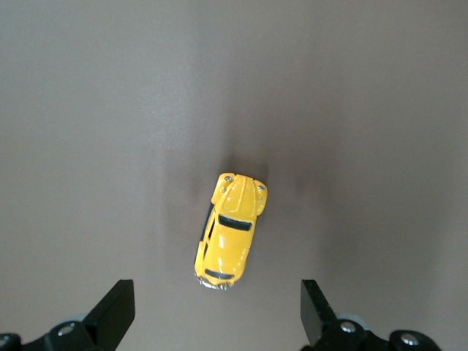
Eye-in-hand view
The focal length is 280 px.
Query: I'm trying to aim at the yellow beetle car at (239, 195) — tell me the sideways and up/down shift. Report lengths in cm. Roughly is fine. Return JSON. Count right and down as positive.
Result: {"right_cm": 1, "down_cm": -4}
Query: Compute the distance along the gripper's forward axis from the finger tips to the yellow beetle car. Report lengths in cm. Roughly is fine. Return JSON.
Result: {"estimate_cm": 8}
